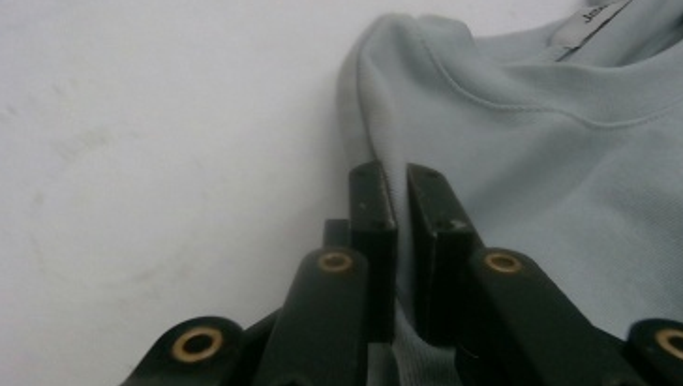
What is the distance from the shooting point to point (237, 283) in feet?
0.37

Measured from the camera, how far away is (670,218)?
0.10 meters

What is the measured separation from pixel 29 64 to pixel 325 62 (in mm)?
107

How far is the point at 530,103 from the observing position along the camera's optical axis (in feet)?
0.41

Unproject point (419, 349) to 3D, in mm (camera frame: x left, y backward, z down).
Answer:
(-16, -85, 33)

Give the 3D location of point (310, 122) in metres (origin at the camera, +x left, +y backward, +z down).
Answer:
(0.010, -0.138, -0.024)

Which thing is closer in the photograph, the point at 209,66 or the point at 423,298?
the point at 423,298

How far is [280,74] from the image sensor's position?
0.15 meters

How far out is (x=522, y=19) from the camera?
0.534 ft

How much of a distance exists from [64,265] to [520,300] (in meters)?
0.12

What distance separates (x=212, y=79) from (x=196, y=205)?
4.9 cm

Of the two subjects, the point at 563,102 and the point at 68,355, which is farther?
the point at 563,102

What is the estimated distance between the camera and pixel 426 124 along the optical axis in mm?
123

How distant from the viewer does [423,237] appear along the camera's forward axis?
0.08m

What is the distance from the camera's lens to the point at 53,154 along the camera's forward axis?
131mm

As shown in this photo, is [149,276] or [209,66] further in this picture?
[209,66]

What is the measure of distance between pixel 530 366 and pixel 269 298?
0.245 ft

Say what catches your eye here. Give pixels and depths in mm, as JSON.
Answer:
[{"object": "shoulder fabric", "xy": [563, 147], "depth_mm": 115}]
